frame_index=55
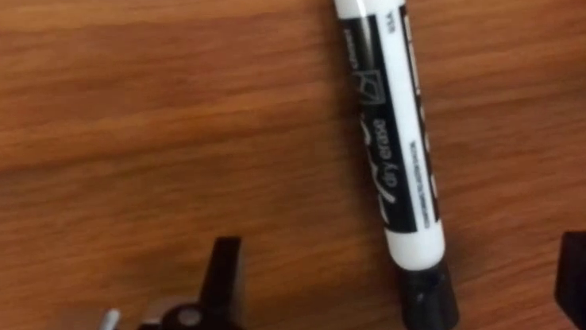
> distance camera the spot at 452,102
Around 0.170 m.
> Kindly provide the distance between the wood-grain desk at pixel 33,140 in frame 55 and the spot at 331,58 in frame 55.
Estimated: 0.081 m.
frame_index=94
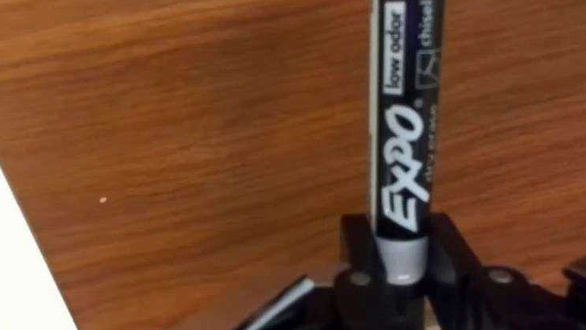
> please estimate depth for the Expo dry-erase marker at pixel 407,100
Looks like 0.137 m.
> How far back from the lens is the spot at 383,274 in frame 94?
0.131 m.
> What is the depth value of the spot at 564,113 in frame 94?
Approximately 0.233 m.
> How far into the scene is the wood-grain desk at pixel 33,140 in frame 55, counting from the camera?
Looks like 0.152 m.
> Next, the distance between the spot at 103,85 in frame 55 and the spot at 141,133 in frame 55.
0.016 m or so.
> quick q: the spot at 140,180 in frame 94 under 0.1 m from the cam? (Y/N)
N.
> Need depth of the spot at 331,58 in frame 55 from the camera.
0.159 m or so.
